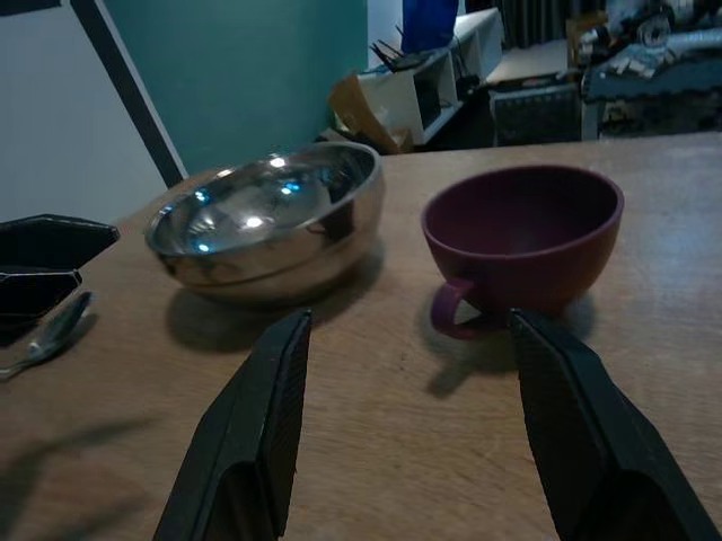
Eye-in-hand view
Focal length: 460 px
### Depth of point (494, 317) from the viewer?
The camera is 238 mm from point (494, 317).

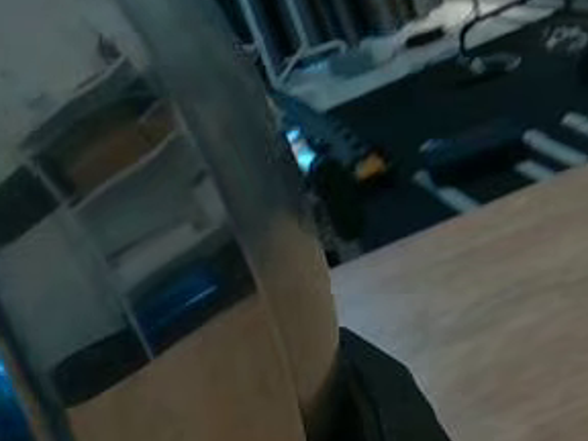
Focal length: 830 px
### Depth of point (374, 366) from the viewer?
The camera is 85 mm from point (374, 366).

